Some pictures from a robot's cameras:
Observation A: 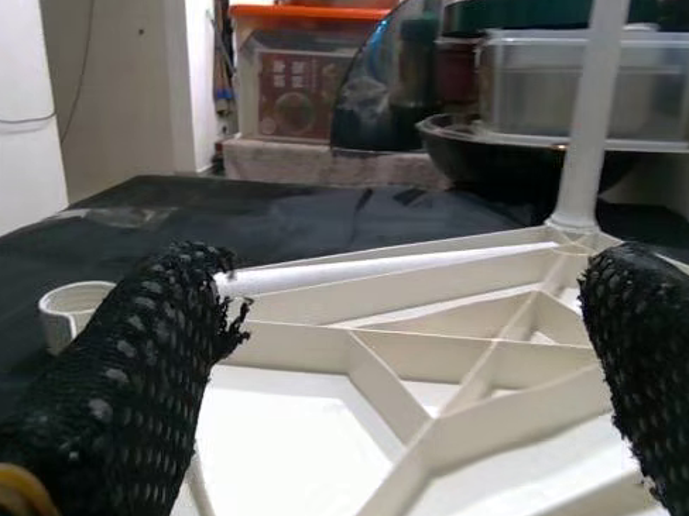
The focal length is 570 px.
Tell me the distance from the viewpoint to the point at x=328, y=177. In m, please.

approximately 1.189 meters

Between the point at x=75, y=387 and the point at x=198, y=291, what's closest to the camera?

the point at x=75, y=387

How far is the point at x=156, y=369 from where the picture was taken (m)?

approximately 0.072 meters

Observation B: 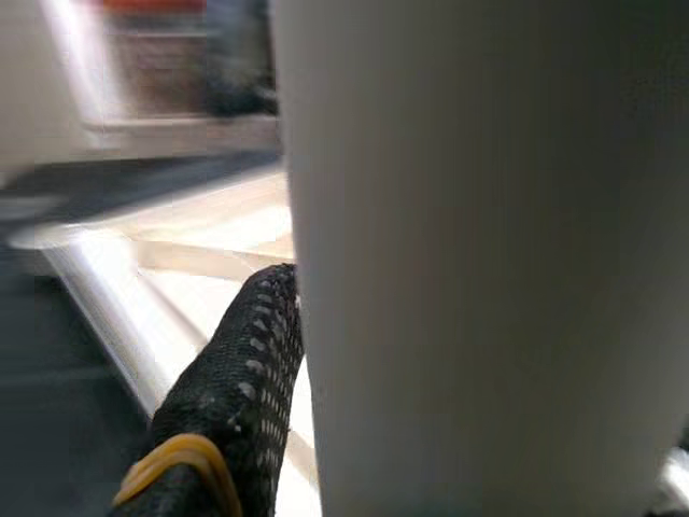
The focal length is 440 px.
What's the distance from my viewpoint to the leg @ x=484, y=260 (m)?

approximately 0.050 meters

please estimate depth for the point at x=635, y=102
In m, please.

approximately 0.044 meters

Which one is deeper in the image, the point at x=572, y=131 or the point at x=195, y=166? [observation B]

the point at x=195, y=166

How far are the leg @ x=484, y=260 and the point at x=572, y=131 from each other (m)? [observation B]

approximately 0.016 meters

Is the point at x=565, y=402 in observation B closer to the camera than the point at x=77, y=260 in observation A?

yes

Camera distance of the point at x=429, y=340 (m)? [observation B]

approximately 0.056 meters

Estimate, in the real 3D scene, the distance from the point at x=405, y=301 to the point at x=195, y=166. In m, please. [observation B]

approximately 0.788 meters

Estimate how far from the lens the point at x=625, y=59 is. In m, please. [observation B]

approximately 0.043 meters

